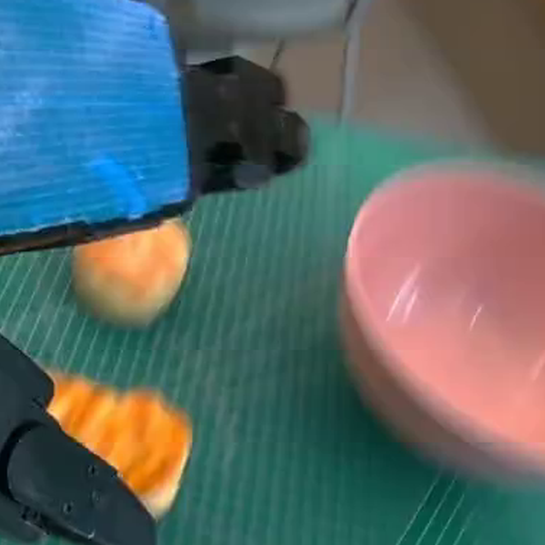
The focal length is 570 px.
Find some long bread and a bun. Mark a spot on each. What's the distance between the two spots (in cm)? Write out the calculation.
Long bread: pixel (122, 441), depth: about 27.5 cm
Bun: pixel (130, 273), depth: about 33.8 cm
Gap in the image plane: about 8.5 cm
Depth gap = 33.8 - 27.5 = 6.3 cm
Distance = sqrt(gap in the image plane^2 + depth gap^2) = sqrt(8.5^2 + 6.3^2) = 10.6 cm
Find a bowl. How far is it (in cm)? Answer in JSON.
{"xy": [503, 338], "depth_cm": 36.7}
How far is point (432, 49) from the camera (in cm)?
188.3
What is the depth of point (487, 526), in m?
0.318
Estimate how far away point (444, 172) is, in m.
0.343
